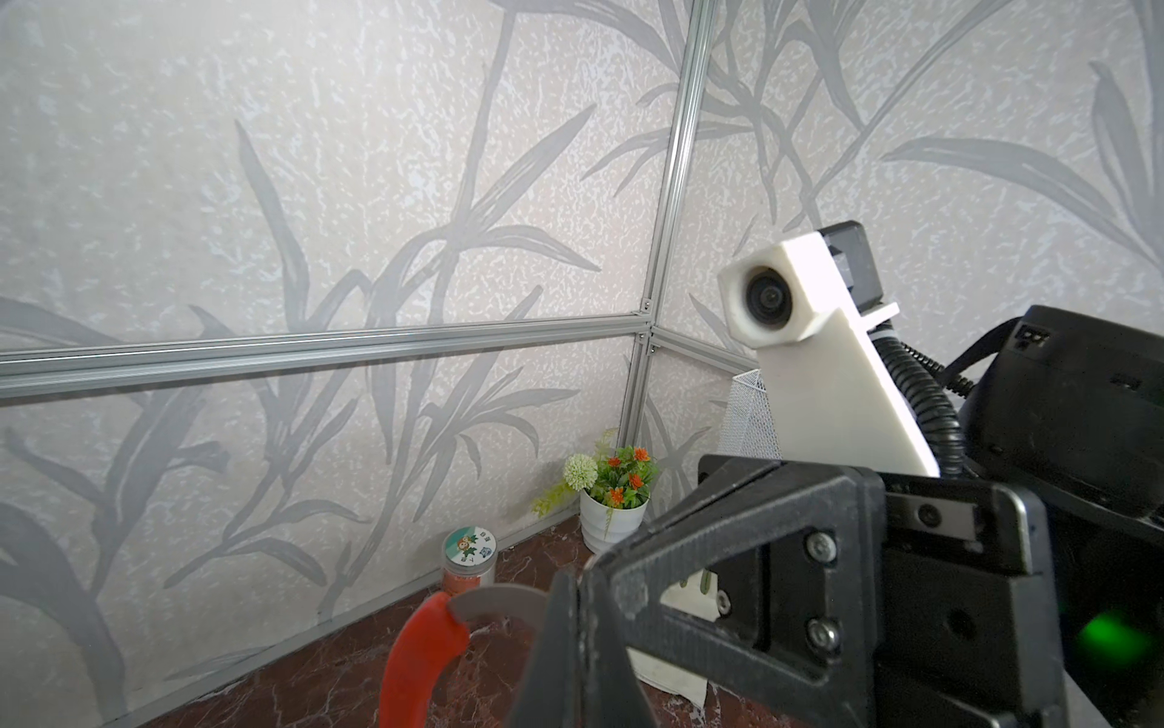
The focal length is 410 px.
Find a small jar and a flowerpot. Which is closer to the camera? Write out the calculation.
Small jar: pixel (470, 544), depth: about 62.5 cm
Flowerpot: pixel (620, 522), depth: about 71.0 cm
Depths: 62.5 < 71.0
Closer: small jar
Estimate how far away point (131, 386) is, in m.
0.393
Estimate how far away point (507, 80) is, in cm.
54.0
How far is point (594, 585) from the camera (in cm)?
8.6
